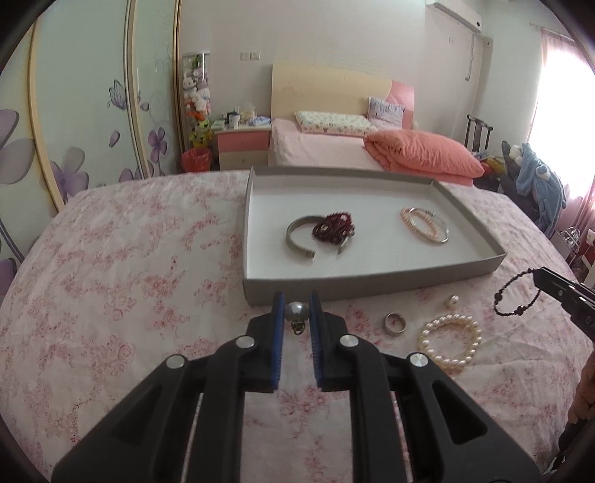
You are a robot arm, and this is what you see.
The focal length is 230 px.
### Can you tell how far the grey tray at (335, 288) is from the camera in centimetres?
18.1

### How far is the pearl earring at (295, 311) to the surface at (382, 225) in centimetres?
20.7

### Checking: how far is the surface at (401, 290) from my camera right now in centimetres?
20.2

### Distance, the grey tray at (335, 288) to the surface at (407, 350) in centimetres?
8.4

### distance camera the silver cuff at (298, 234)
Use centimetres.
25.8

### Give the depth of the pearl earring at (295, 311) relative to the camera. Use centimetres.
12.1

